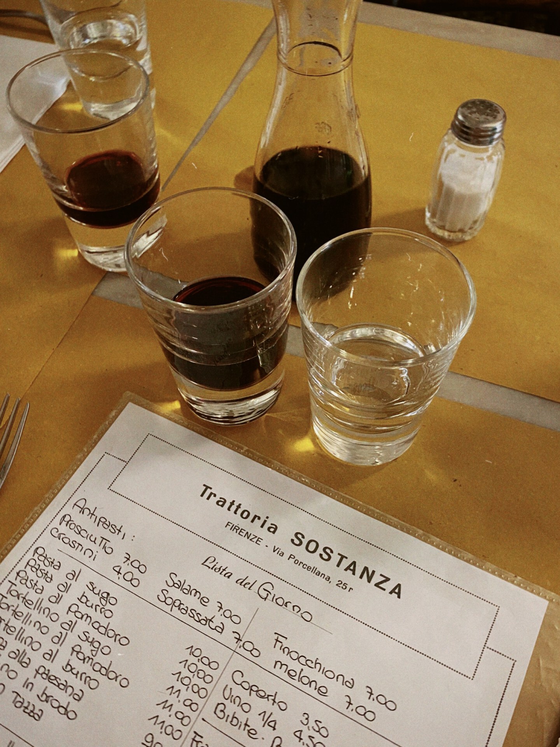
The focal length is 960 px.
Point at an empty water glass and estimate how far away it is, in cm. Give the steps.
Location: (379, 337)
Endpoints: (354, 463), (399, 230)
Size in pixels = √((399 − 354)² + (463 − 230)²) = 237 px
Physical size ≈ 11.3 cm
Depth = focal length × physical size / size in pixels = 960 × 11.3 / 237 = 45.8 cm
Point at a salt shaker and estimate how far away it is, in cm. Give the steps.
Location: (466, 170)
Endpoints: (448, 239), (485, 99)
Size in pixels = √((485 − 448)² + (239 − 99)²) = 145 px
Physical size ≈ 7.9 cm
Depth = focal length × physical size / size in pixels = 960 × 7.9 / 145 = 52.3 cm
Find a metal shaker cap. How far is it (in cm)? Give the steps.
Location: (478, 121)
Endpoints: (451, 125), (504, 120)
Size in pixels = √((504 − 451)² + (125 − 120)²) = 53 px
Physical size ≈ 2.8 cm
Depth = focal length × physical size / size in pixels = 960 × 2.8 / 53 = 50.7 cm
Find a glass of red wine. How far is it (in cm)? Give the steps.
Location: (216, 297)
Endpoints: (198, 189), (239, 422)
Size in pixels = √((239 − 198)² + (422 − 189)²) = 237 px
Physical size ≈ 11.3 cm
Depth = focal length × physical size / size in pixels = 960 × 11.3 / 237 = 45.8 cm
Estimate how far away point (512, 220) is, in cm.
54.7
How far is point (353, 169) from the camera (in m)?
0.48
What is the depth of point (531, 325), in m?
0.50
